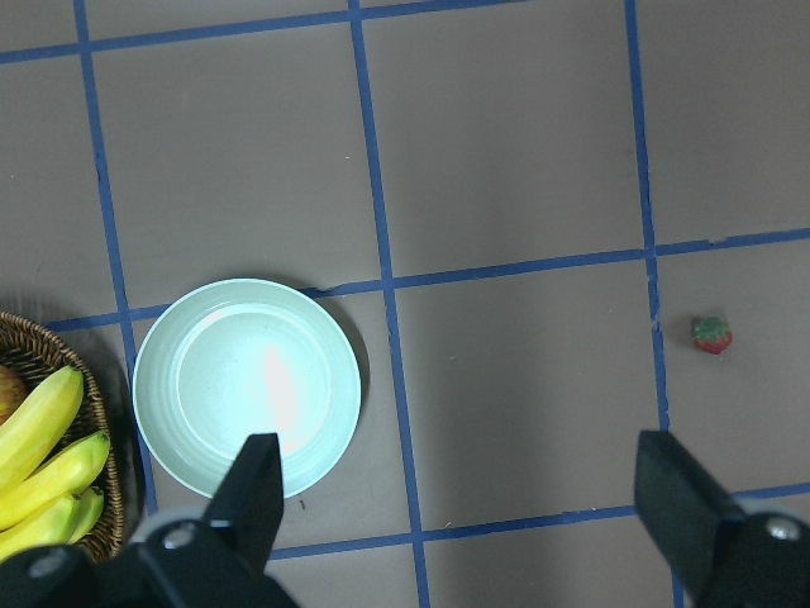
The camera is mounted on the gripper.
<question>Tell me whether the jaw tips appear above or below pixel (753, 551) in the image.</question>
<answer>above</answer>
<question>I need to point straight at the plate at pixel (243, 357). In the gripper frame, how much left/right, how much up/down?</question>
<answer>left 172mm, down 86mm</answer>
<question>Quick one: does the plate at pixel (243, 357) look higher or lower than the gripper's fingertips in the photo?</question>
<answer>higher</answer>
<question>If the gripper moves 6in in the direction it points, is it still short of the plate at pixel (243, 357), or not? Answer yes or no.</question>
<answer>yes</answer>
